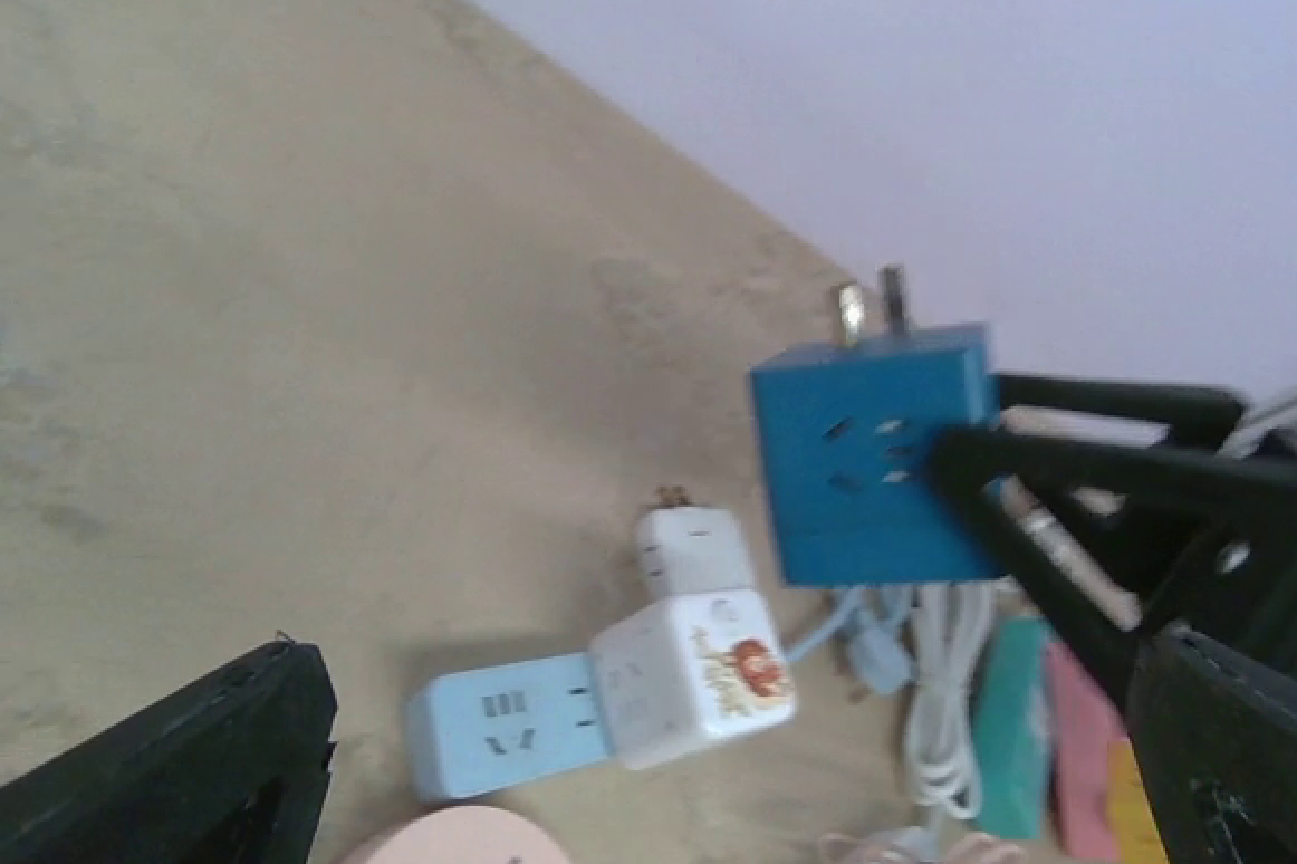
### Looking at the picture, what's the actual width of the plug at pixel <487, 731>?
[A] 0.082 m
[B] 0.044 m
[B] 0.044 m

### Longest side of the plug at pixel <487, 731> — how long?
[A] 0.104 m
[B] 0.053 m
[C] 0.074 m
[C] 0.074 m

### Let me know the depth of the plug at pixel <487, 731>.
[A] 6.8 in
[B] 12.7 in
[B] 12.7 in

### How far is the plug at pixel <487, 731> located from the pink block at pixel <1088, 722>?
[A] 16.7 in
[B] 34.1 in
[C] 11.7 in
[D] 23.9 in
[A] 16.7 in

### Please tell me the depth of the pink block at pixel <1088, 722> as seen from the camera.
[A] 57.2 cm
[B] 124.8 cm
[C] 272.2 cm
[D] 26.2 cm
[A] 57.2 cm

